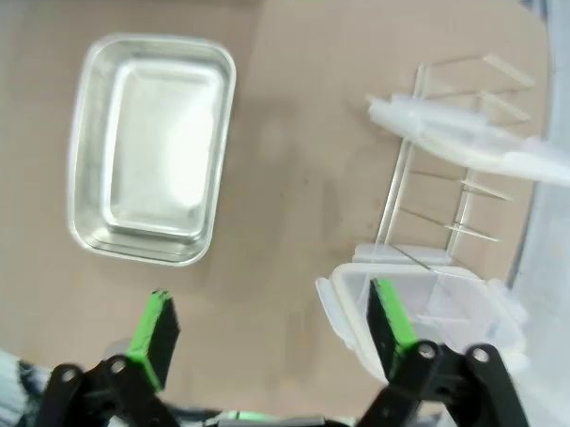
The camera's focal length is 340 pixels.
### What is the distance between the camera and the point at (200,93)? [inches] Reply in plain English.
From the viewpoint of this photo, the point at (200,93) is 11.9 in away.

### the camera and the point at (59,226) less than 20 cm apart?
no

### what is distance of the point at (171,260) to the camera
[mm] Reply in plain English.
The camera is separated from the point at (171,260) by 324 mm.

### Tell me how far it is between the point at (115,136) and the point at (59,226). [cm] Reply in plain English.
From the point at (115,136) to the point at (59,226) it is 11.7 cm.

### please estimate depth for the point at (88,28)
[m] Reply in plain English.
The point at (88,28) is at a depth of 0.272 m.

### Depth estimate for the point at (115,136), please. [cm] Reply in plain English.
The distance between the lens and the point at (115,136) is 30.0 cm.

